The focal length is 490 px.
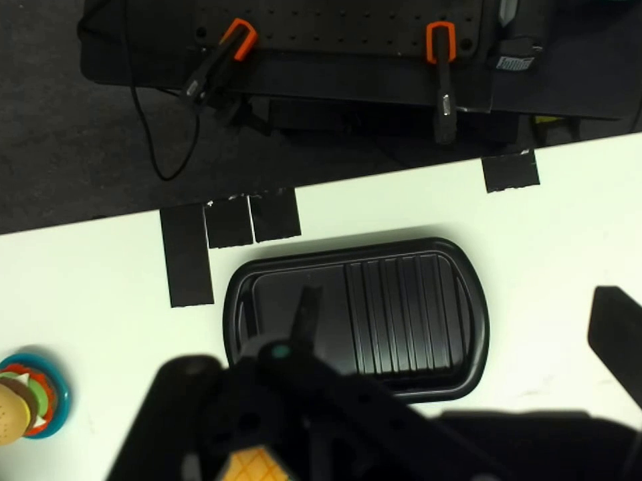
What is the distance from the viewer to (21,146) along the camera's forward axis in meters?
1.59

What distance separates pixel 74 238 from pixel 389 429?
22.35 inches

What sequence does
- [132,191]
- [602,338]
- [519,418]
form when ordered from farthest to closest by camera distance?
[132,191], [602,338], [519,418]

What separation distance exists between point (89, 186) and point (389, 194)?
1304 mm

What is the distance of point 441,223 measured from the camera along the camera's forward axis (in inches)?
18.87

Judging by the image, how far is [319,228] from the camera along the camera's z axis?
508 mm

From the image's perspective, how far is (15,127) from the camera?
1.59 meters

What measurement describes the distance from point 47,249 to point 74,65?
117.9 centimetres

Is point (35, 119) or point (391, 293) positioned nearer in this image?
point (391, 293)

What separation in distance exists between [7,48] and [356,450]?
189.2 cm

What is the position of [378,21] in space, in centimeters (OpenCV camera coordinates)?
(6.0, -22.7, 50.3)

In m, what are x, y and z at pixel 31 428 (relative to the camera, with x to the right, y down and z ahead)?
(-0.307, 0.201, 0.548)

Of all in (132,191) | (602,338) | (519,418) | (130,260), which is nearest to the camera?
(519,418)

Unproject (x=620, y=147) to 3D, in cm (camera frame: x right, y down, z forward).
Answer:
(28.0, -8.7, 43.9)

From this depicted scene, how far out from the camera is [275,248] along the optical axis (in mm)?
519

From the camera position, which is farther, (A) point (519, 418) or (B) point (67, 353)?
(B) point (67, 353)

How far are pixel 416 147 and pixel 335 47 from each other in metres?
0.81

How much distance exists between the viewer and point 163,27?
565mm

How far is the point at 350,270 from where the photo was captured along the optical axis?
501mm

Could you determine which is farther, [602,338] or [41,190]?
[41,190]

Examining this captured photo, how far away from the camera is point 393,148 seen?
1.30 metres

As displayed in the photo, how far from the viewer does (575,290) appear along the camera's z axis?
0.45m

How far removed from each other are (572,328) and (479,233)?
0.414 feet
